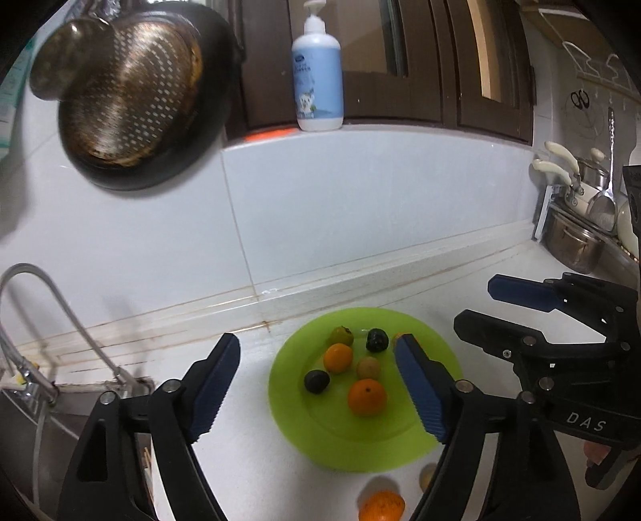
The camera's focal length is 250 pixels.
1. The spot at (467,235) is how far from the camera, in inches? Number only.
16.2
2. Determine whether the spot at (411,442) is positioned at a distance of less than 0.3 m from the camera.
yes
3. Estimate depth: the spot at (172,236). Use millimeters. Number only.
261
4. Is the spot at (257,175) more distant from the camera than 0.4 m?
no
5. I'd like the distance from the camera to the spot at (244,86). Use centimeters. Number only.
24.3
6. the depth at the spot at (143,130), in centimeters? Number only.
15.5
